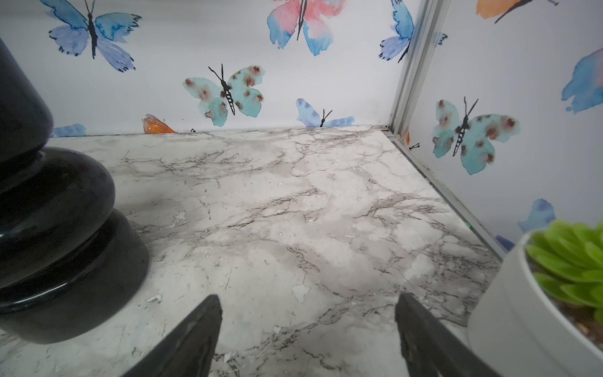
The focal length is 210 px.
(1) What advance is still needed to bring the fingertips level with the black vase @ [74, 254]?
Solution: about 0.038 m
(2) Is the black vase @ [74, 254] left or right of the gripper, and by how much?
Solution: 0.147 m left
